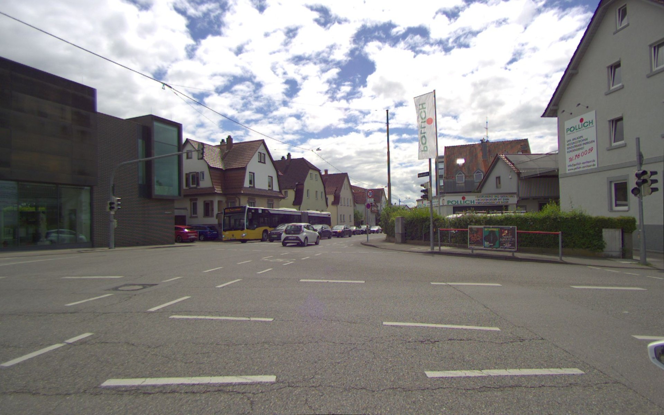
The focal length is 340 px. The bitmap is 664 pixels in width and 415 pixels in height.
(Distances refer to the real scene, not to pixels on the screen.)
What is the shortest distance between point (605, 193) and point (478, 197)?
8.55 metres

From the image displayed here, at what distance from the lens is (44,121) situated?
19632 millimetres

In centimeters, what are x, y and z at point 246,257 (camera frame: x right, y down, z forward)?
(-324, 168, 1247)

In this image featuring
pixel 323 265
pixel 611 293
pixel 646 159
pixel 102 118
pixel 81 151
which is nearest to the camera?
pixel 611 293

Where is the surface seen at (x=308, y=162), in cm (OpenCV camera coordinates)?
(-400, -705, 5255)

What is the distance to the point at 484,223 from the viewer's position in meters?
14.1

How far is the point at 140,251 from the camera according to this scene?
14.8 m

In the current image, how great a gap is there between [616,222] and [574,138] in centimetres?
886

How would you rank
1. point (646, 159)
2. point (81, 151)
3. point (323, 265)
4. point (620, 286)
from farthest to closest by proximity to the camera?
point (81, 151)
point (646, 159)
point (323, 265)
point (620, 286)

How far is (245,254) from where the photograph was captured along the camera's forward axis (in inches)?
546

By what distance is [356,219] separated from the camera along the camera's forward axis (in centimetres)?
7294

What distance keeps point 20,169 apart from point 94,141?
4713mm

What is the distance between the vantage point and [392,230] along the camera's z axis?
22.9 meters

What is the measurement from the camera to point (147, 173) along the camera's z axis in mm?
26012

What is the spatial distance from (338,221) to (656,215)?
4965 cm

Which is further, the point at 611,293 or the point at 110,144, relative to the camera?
the point at 110,144

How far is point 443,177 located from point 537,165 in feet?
90.5

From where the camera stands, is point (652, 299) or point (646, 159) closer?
point (652, 299)

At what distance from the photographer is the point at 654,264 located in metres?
11.1

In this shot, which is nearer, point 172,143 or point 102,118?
point 102,118

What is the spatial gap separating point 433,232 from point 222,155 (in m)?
28.4

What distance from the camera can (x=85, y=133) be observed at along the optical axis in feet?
71.3

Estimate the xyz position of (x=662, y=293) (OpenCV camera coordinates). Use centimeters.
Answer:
(629, 154, 653)
